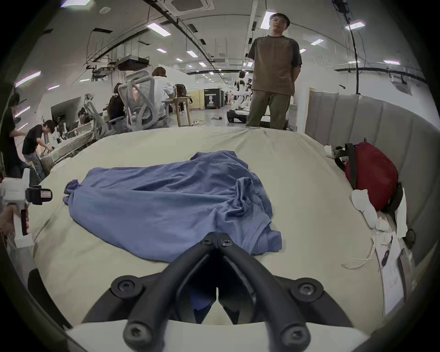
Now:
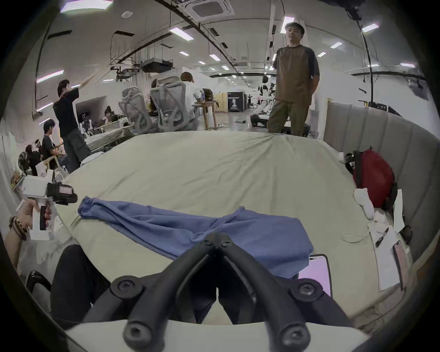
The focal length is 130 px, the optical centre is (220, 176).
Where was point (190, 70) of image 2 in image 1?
[166, 66]
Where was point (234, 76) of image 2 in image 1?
[211, 73]
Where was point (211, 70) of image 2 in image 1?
[189, 67]
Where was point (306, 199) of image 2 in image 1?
[294, 211]
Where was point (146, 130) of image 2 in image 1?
[114, 131]
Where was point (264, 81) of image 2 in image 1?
[241, 76]
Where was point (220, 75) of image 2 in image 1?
[197, 73]
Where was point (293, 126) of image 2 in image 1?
[274, 119]
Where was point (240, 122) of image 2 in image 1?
[217, 118]
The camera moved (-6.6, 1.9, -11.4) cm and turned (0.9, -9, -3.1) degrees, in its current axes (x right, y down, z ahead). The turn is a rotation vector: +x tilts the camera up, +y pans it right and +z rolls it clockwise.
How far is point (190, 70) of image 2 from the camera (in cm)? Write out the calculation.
Same point in image 1: (166, 66)
Lens distortion: too large to triangulate
Estimated depth ≈ 539.7 cm
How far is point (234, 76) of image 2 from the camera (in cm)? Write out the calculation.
Same point in image 1: (211, 73)
Lens distortion: too large to triangulate
Estimated depth ≈ 588.4 cm
